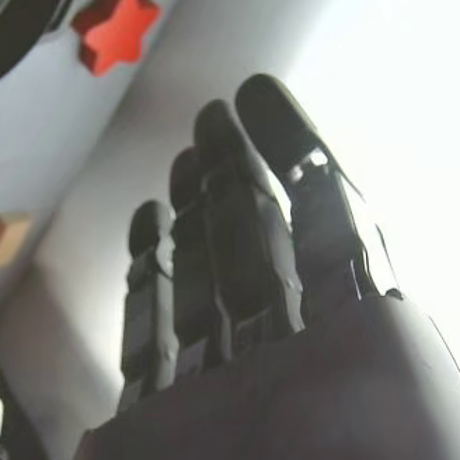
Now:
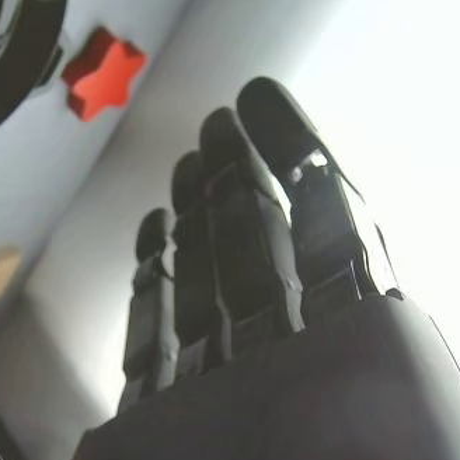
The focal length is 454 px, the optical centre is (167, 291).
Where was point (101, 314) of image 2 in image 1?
[111, 284]
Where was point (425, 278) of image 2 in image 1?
[447, 245]
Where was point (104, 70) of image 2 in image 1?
[117, 21]
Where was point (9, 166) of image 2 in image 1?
[19, 122]
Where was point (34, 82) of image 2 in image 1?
[44, 27]
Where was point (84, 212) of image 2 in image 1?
[96, 178]
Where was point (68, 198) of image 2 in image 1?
[79, 162]
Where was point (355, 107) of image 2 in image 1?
[378, 63]
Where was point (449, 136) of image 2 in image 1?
out of view
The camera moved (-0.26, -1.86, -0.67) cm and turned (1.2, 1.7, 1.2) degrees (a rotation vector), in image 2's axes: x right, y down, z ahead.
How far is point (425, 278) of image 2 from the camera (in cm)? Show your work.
Match in image 1: (447, 245)
Lens distortion: small
Corrected for the turn = (447, 245) rotated by (-1.2, -1.7, -1.2) degrees = (427, 250)
Parallax in y = 250 - 278 = -28 px
Pixels from centre = 250 - 291 = -41 px
Depth = (focal length * move down - pixels from centre * move ahead) / parallax = (454 * (-1.86) - (-41) * (-0.67)) / (-28) = (-844.44 - 27.47) / (-28) = -871.91 / (-28) = 31.1 cm
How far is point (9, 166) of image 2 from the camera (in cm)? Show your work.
Match in image 1: (19, 122)
Lens distortion: small
Corrected for the turn = (19, 122) rotated by (-1.2, -1.7, -1.2) degrees = (2, 134)
Parallax in y = 134 - 166 = -32 px
Pixels from centre = 134 - 291 = -157 px
Depth = (focal length * move down - pixels from centre * move ahead) / parallax = (454 * (-1.86) - (-157) * (-0.67)) / (-32) = (-844.44 - 105.19) / (-32) = -949.63 / (-32) = 29.7 cm
